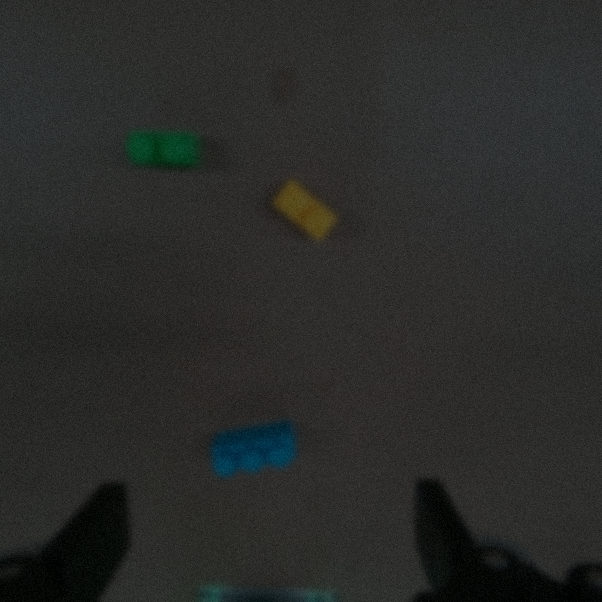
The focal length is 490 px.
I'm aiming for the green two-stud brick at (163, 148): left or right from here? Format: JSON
{"estimate": "left"}
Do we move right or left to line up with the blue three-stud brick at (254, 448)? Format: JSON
{"estimate": "left"}
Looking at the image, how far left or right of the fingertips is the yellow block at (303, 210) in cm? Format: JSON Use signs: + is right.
{"right_cm": 0.9}
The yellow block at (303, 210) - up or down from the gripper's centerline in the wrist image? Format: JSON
{"estimate": "up"}
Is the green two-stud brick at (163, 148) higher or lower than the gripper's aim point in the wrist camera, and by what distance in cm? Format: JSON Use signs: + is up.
{"up_cm": 18.6}
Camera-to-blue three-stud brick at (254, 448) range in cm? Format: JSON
{"estimate_cm": 55.2}
